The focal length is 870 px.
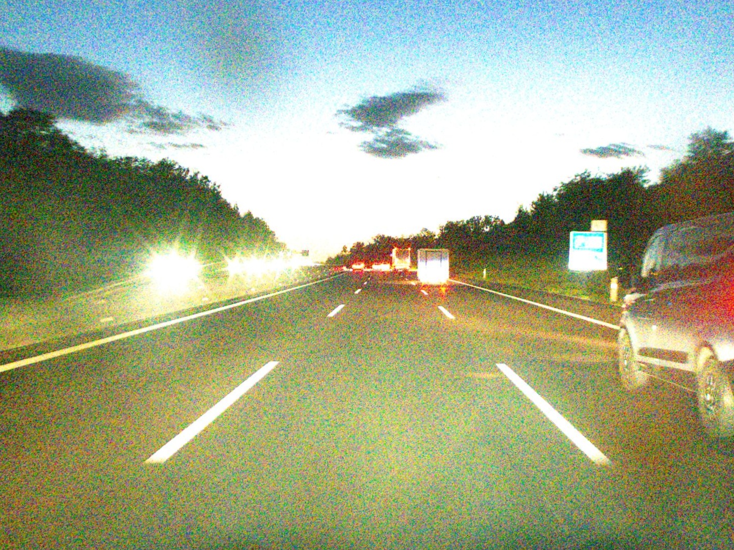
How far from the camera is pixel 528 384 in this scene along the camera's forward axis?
11.0 m

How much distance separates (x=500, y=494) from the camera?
578cm

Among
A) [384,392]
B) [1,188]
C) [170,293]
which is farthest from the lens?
[1,188]

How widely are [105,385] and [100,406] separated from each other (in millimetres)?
1636

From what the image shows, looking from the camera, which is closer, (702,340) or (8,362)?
(702,340)

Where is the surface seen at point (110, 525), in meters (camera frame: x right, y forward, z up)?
(-1.49, 5.19, -1.40)

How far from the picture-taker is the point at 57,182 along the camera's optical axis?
80183 millimetres

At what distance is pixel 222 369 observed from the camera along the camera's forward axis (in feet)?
40.4

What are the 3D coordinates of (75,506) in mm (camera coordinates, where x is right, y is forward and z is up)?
(-1794, 5490, -1363)

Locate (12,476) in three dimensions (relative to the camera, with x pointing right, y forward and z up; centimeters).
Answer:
(-251, 633, -136)

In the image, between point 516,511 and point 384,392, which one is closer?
point 516,511

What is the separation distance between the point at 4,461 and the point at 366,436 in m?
2.87

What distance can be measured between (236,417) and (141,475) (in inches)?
92.1

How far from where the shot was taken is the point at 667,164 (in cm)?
5111

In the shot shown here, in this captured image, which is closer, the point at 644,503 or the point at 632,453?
the point at 644,503

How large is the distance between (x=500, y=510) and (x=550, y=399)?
452 centimetres

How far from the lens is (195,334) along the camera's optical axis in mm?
18076

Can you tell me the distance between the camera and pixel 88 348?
1540 cm

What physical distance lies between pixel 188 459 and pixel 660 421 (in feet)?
15.1

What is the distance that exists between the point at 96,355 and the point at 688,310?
31.8ft

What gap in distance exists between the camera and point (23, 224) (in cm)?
7155

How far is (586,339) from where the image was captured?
17.3 metres

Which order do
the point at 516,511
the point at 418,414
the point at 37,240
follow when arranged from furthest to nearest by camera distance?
1. the point at 37,240
2. the point at 418,414
3. the point at 516,511
